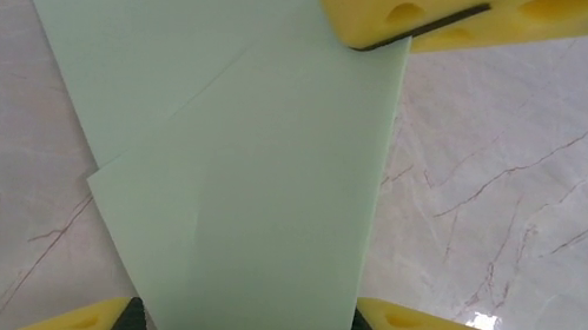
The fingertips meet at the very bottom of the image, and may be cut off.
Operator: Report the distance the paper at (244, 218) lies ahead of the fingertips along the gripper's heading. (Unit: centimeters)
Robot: 1.6 centimeters
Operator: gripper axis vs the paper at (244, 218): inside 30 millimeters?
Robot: yes
